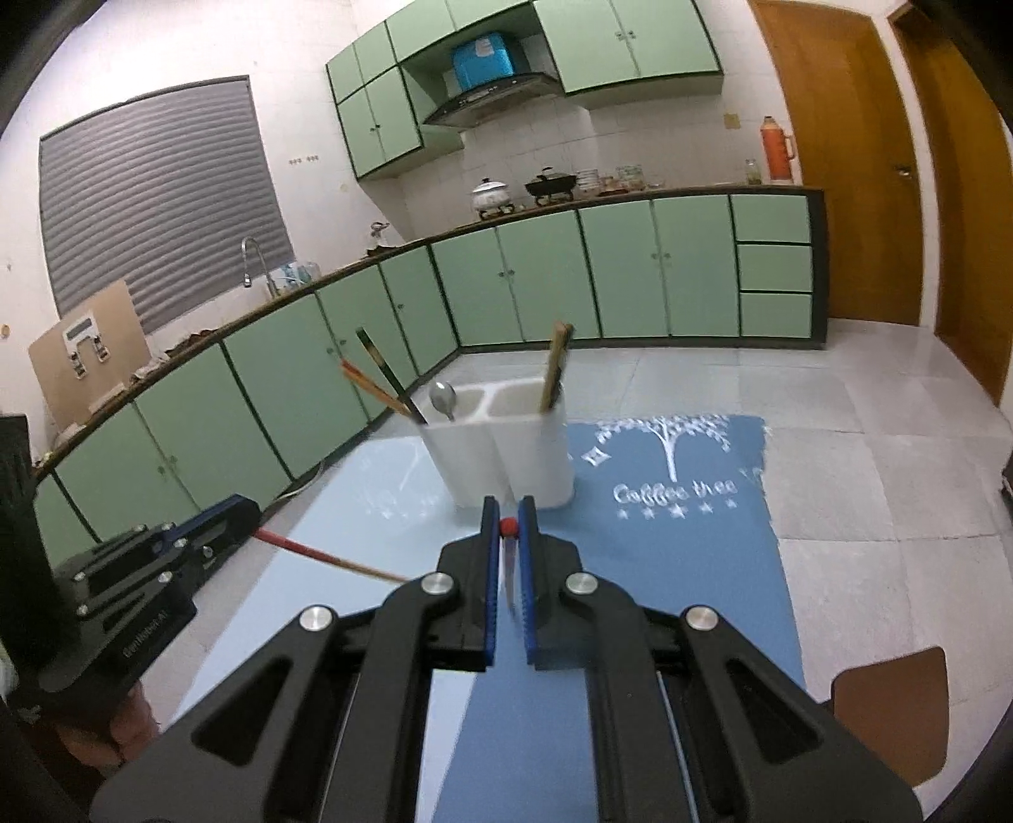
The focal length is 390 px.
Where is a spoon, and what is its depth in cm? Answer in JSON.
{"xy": [441, 392], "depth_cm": 43.5}
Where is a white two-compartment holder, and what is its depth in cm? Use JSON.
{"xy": [504, 449], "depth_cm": 38.1}
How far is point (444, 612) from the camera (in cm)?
7.5
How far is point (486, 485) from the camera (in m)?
0.422
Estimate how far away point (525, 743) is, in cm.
20.1
